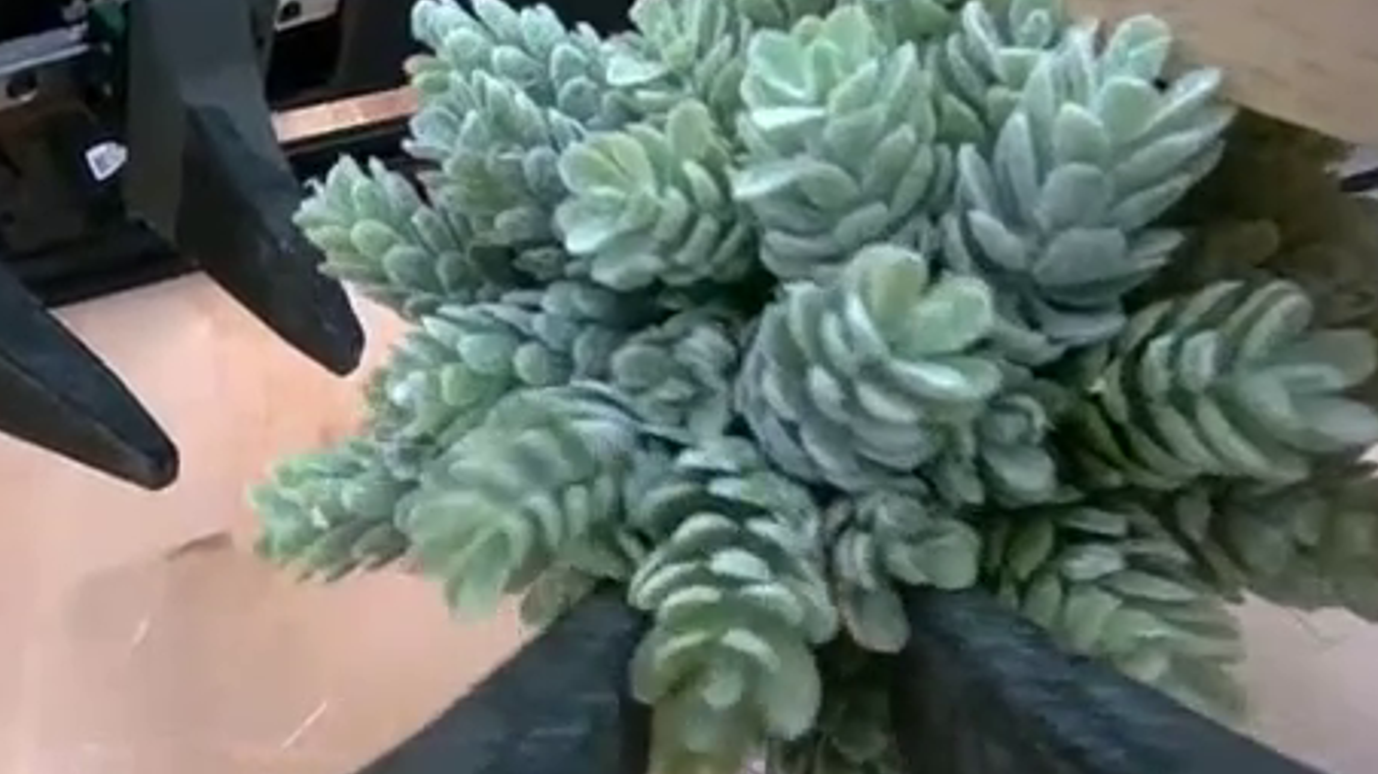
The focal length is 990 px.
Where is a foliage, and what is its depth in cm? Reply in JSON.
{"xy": [900, 312], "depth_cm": 8.6}
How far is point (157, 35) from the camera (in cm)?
17.5
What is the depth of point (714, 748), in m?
0.088
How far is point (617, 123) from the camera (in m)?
0.114
